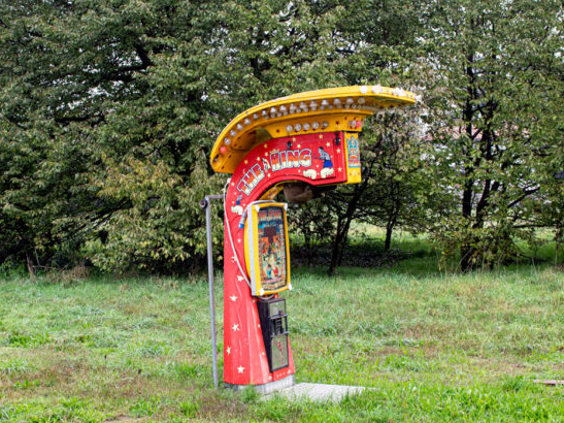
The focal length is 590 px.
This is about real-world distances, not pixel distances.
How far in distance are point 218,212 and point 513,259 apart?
769 cm

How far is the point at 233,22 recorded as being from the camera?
14.3 meters

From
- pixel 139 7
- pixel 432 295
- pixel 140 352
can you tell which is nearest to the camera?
pixel 140 352

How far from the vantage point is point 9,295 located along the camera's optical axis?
40.6 ft

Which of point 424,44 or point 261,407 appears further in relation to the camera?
point 424,44

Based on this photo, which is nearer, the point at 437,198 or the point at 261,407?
the point at 261,407

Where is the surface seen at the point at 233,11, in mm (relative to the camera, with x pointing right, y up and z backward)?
(-1193, 4907, -14516)

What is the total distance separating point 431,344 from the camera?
26.2 ft

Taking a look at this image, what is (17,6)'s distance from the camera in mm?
15838

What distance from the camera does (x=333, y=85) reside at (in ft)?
44.2

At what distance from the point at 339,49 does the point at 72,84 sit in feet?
23.6

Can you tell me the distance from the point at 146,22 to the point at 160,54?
3.39 feet

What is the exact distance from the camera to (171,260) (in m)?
14.3

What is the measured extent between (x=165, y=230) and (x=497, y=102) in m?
8.93

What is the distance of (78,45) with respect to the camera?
1478 cm

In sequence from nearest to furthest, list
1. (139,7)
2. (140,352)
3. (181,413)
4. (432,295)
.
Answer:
(181,413) < (140,352) < (432,295) < (139,7)

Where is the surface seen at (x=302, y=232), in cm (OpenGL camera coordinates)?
(60, -62, -1747)

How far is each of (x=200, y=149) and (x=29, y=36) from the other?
588cm

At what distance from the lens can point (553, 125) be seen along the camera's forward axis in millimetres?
13643

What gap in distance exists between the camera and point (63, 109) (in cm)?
1606

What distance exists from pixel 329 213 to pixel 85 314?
8.28 m

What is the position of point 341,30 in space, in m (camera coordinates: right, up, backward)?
(1.59, 4.81, -15.71)

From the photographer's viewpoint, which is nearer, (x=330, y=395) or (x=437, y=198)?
(x=330, y=395)
